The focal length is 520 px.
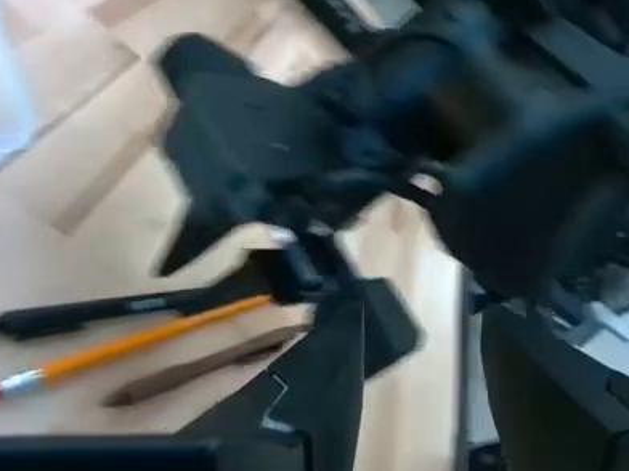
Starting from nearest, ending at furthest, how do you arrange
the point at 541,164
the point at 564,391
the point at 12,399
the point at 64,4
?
the point at 564,391 < the point at 541,164 < the point at 12,399 < the point at 64,4

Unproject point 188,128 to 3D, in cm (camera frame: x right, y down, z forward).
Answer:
(-4.4, -3.8, 19.2)

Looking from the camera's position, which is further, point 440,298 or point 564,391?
point 440,298

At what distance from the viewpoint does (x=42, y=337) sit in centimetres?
25.1

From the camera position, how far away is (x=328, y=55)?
23.49 inches

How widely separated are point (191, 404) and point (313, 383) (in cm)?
23.2

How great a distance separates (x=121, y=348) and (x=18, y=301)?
1.95 inches

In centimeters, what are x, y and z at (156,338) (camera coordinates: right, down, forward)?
(-8.2, 5.5, 28.5)

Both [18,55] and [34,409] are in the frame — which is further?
[18,55]

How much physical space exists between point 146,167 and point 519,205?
0.255 metres

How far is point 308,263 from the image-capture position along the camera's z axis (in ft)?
0.757

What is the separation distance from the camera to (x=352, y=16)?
632 millimetres

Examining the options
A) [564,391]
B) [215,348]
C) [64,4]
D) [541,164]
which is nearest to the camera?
[564,391]

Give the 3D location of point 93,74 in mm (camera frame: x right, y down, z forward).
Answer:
(-138, -102, 345)

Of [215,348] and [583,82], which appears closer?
[583,82]

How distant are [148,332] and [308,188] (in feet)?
0.468

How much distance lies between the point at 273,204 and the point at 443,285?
37.9 centimetres

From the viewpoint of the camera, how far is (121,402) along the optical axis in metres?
0.258

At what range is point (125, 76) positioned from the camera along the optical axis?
36.3 cm

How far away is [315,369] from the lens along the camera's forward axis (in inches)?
2.93

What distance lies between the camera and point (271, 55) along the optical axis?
509 mm

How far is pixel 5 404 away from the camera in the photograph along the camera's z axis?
0.229 m

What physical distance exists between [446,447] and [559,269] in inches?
11.63
